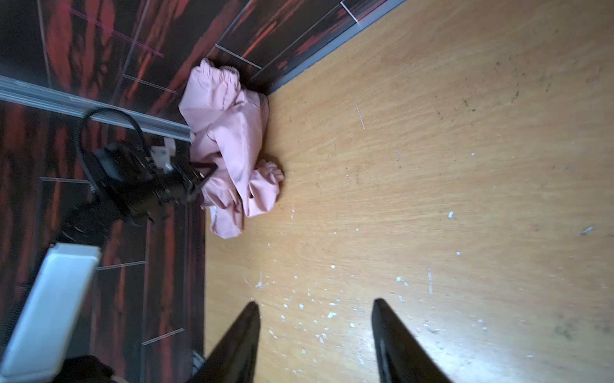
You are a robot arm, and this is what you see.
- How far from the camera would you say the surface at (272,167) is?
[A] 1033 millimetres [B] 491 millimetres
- B
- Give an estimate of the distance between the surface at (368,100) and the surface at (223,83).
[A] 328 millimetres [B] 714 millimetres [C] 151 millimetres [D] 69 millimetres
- A
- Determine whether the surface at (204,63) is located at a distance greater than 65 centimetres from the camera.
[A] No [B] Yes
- A
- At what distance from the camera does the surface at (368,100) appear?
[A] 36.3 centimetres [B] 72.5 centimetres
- A
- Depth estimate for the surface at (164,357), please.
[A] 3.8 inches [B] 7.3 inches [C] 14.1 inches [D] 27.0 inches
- D
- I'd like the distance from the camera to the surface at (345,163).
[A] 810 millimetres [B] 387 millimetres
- B
